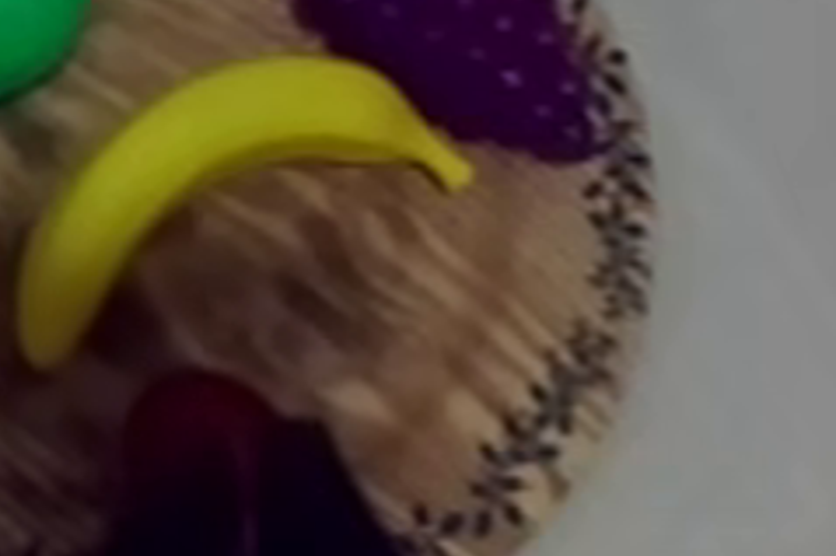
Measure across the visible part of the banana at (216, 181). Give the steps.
Real size ≈ 12.5 cm
Opposite edges: (23, 267), (404, 99)
Size in the image = sqrt((404 - 23)^2 + (267 - 99)^2) = 416 px
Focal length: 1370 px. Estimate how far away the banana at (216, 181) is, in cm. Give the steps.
Distance from the camera = focal length * real size / size in the image = 1370 * 12.5 / 416 = 41.2 cm
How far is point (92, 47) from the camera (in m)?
0.43
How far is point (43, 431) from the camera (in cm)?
39.3
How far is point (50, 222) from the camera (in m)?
0.38
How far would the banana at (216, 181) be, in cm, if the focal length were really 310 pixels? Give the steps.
Distance from the camera = focal length * real size / size in the image = 310 * 12.5 / 416 = 9.3 cm
